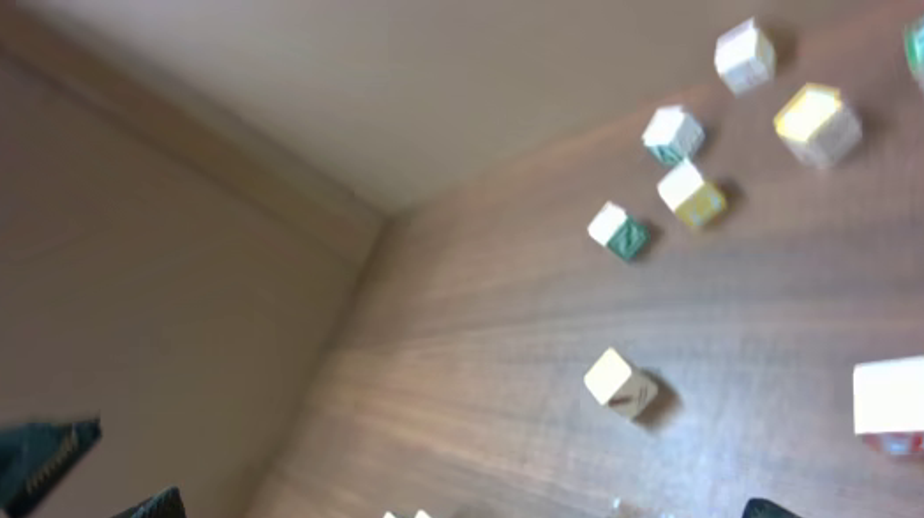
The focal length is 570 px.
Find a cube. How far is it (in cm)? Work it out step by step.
Position in the image: (909, 393)
Opposite edges: (907, 359), (912, 454)
Apparent size = √((912 − 907)² + (454 − 359)²) = 95 px
Real size ≈ 4.2 cm
Distance = focal length × real size / apparent size = 570 × 4.2 / 95 = 25.2 cm
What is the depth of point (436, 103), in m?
0.70
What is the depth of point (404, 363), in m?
0.73
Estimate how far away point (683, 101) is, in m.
0.52
